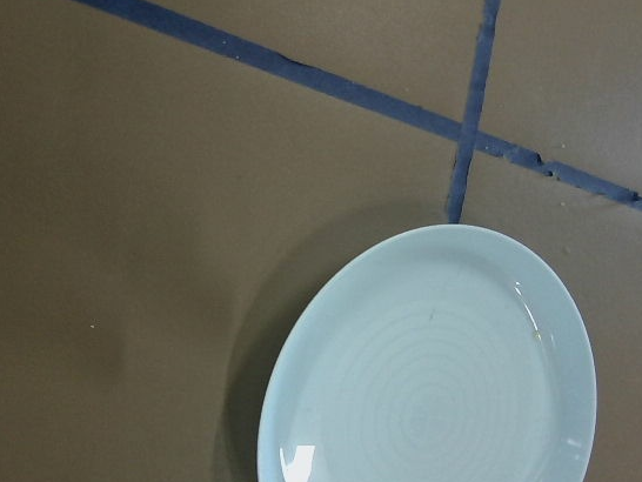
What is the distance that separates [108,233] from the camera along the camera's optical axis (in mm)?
227

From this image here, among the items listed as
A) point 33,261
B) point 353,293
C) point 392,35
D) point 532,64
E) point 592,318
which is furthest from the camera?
point 592,318

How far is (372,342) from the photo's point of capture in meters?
0.28

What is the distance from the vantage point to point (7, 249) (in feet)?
0.69

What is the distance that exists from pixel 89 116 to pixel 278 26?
0.318ft

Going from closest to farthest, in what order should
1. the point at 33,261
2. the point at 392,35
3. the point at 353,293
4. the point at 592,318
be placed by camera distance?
1. the point at 33,261
2. the point at 353,293
3. the point at 392,35
4. the point at 592,318

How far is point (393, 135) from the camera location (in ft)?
0.95

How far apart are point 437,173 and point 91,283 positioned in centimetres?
18.4

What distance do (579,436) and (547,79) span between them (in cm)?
21.6

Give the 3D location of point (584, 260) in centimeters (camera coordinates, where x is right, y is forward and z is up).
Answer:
(16.8, 35.0, -1.2)

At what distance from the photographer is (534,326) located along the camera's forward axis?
0.33m

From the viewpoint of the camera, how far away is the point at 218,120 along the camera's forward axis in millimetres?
248

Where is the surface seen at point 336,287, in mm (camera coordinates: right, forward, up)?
(7, 254, -22)

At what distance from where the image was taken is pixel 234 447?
0.25 m

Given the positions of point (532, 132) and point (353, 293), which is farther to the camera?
point (532, 132)

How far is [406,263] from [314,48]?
0.380ft

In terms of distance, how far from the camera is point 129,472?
23.0 centimetres

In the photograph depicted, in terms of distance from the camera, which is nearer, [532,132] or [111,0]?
[111,0]

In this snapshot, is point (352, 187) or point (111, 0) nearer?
point (111, 0)

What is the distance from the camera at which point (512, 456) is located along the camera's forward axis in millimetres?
317

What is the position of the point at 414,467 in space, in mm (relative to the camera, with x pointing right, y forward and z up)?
(50, 288, -120)

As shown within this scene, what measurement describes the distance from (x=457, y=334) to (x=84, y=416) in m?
0.19

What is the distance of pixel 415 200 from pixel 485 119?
67mm
